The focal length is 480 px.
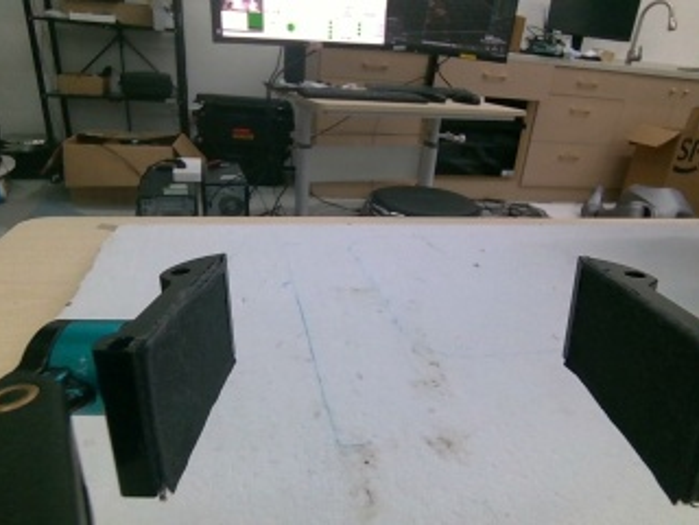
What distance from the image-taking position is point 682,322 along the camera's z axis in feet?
0.235

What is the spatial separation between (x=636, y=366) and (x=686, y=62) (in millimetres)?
4114

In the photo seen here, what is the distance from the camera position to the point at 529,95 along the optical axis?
2735 mm

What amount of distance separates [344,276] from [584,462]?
0.620 feet

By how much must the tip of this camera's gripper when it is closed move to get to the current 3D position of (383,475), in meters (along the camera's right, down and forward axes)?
(0.002, 0.074, 0.067)

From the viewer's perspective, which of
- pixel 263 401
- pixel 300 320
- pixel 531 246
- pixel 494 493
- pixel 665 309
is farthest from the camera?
pixel 531 246

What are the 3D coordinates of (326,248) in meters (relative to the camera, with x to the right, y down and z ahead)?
(-0.018, -0.011, 0.381)

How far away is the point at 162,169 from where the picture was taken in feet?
5.283

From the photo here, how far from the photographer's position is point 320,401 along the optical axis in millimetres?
216

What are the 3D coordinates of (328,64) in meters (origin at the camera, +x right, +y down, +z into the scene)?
(-0.109, -1.042, 2.496)

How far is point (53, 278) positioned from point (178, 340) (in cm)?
32.2

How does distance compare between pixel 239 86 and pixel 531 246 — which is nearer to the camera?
pixel 531 246

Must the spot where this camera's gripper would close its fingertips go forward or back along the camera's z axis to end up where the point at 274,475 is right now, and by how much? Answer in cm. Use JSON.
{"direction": "forward", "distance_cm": 6.4}

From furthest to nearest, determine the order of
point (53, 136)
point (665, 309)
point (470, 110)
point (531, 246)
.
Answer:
point (53, 136) → point (470, 110) → point (531, 246) → point (665, 309)

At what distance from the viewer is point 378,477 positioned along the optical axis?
0.180 metres

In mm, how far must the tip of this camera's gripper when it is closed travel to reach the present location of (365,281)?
220

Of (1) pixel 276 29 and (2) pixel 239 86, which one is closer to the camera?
(1) pixel 276 29

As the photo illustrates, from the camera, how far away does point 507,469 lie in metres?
0.187

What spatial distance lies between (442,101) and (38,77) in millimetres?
2209

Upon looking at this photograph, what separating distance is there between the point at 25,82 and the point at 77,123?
32.0 centimetres

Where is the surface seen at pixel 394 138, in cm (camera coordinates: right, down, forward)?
(24.4, -67.2, 258.1)

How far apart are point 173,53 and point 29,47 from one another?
74.9 centimetres

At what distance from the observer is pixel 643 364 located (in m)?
0.079

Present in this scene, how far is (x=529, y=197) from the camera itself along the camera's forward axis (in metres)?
3.038

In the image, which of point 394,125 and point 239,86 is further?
point 239,86

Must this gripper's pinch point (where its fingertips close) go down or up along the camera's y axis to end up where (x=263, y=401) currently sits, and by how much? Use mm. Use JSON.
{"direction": "down", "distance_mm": 55}

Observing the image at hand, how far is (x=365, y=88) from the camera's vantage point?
1.745 metres
